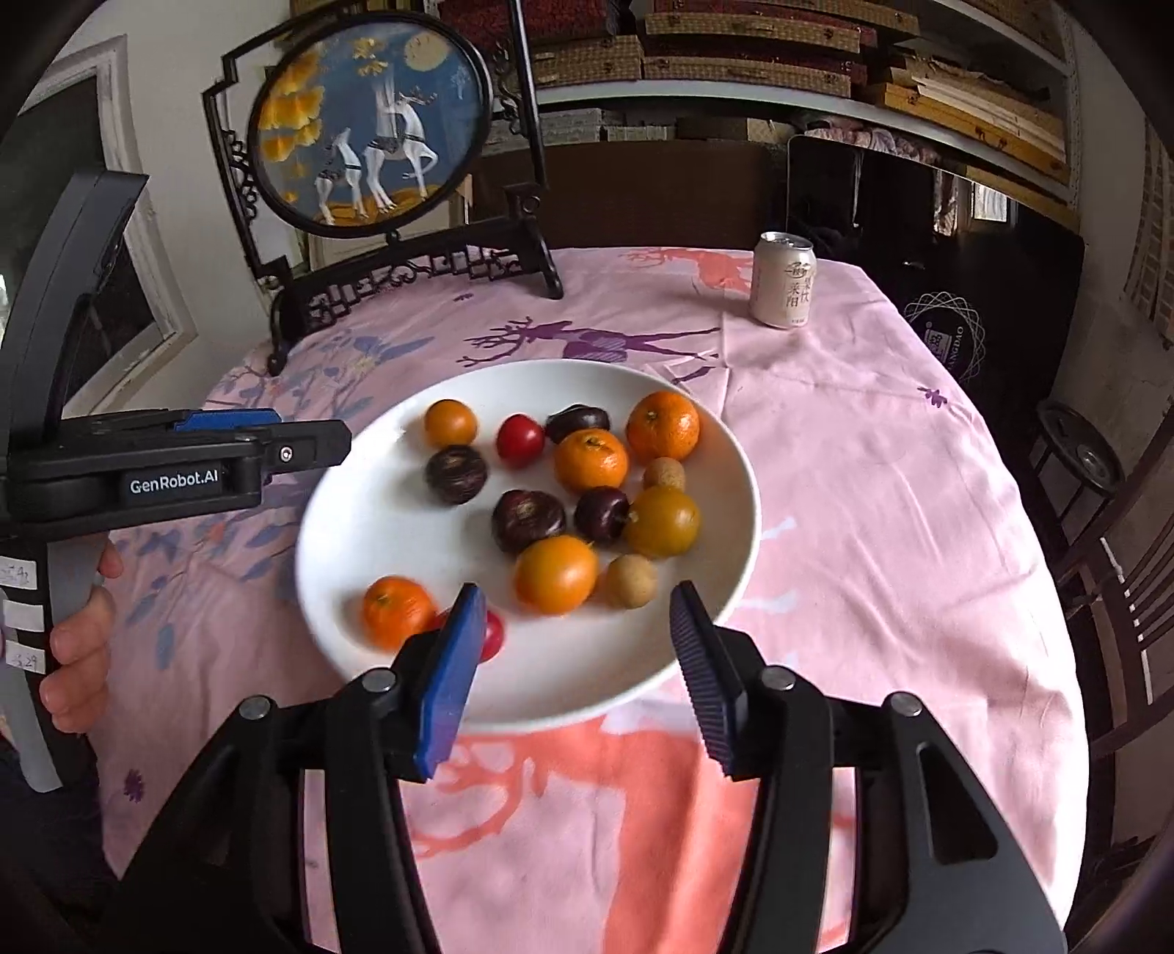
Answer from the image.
To move the white plate at (373, 521) toward the frame edge it is already nearest, should the wrist yaw right or left? Answer: Right.
Would the small tan fruit at (629, 581) need a longer hook than the can at (784, 260) to pull it in to the camera? Answer: No.
To put the can at (784, 260) at the image centre by sliding the object itself, should it move right or left? Answer: Left.
